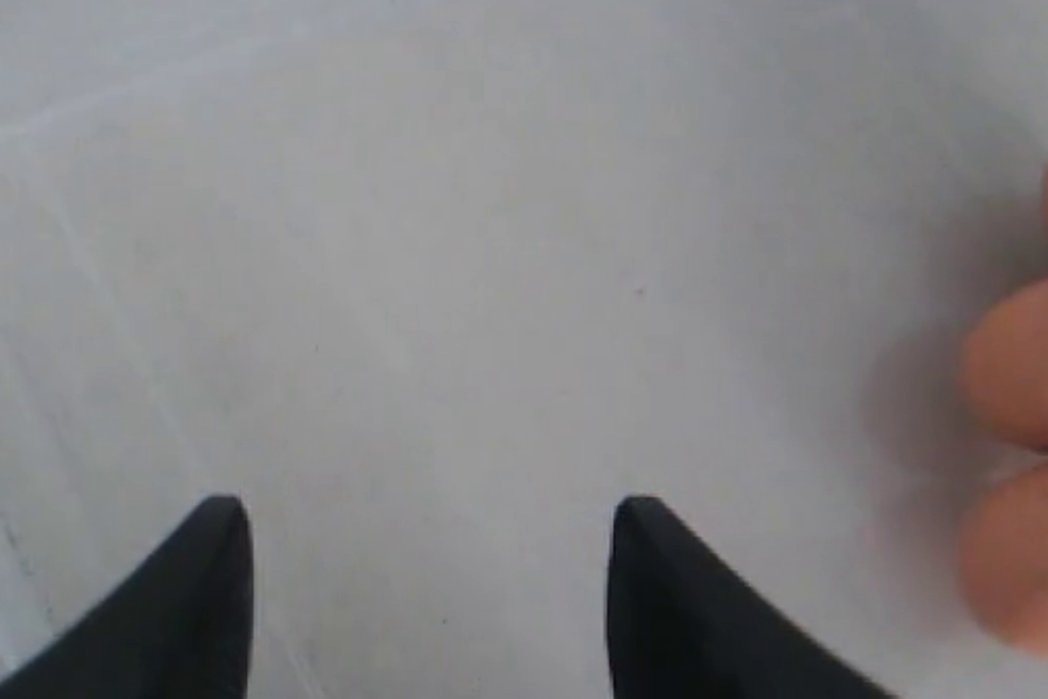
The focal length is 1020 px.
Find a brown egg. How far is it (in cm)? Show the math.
Pixel: (1040, 535)
Edge pixels: (1037, 467), (1037, 654)
Size in pixels = 654 − 467 = 187 px
True size ≈ 3.9 cm
Depth = focal length × true size ÷ size in pixels = 1020 × 3.9 ÷ 187 = 21.3 cm
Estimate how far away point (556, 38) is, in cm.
28.9
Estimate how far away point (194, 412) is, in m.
0.23
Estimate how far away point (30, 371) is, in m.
0.22
